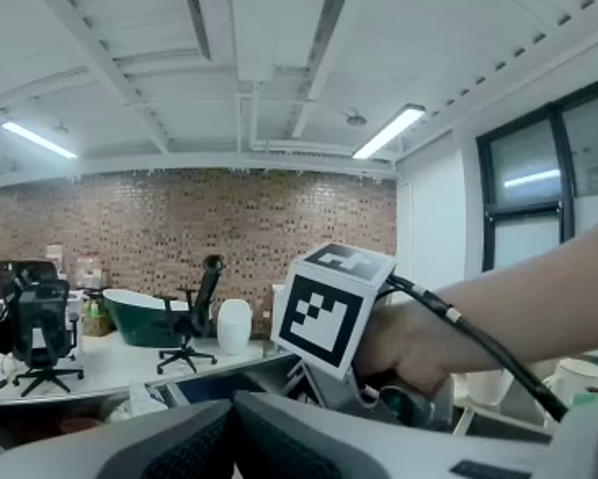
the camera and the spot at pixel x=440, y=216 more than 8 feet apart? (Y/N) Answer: Y
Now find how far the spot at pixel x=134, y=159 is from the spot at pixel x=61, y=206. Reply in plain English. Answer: 4.8 feet
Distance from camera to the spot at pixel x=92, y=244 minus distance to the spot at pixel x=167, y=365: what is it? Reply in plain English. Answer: Close to 2.3 feet.
